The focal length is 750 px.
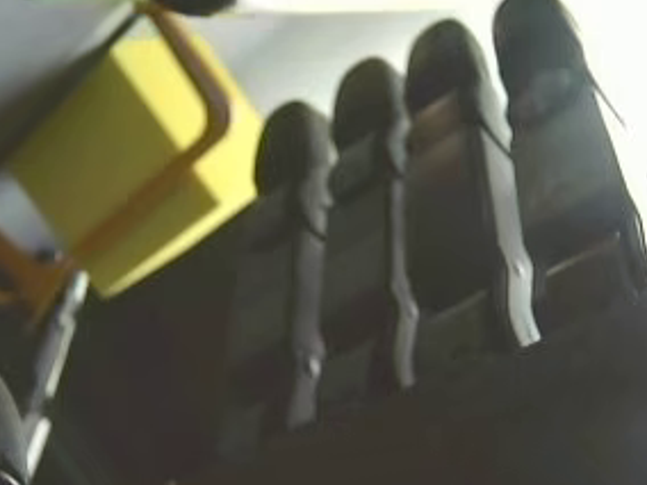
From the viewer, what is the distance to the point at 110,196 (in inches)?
16.71

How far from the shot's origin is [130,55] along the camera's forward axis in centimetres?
41.4

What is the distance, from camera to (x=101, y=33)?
0.384 meters

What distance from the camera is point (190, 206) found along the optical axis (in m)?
0.413

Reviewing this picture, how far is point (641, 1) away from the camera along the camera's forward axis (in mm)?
563

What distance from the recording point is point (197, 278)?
908 mm

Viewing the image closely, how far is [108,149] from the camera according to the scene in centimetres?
41.8
